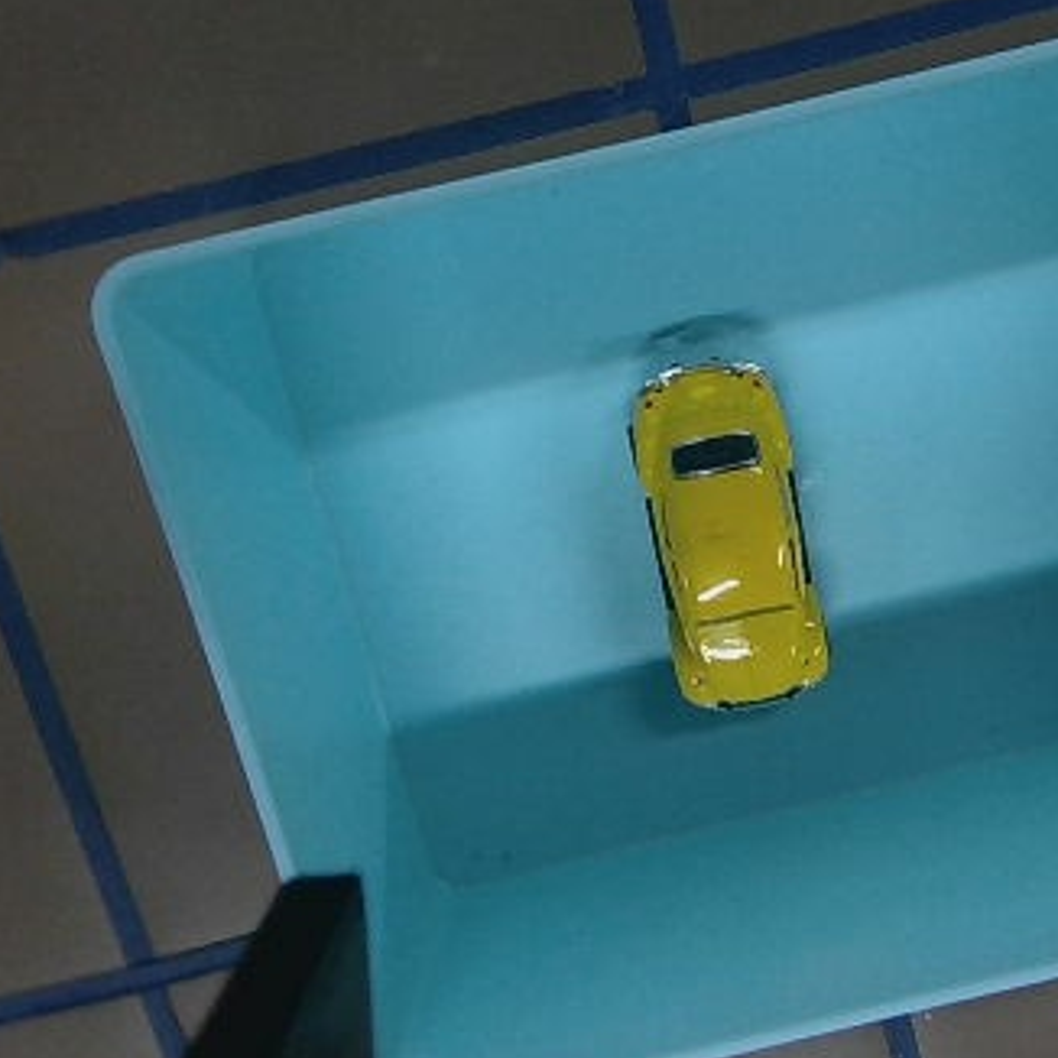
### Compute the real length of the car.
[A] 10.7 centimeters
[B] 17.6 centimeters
A

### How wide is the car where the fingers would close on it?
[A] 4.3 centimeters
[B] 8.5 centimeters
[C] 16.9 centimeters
A

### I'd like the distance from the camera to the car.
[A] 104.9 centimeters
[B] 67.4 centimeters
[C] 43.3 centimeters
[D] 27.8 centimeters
C

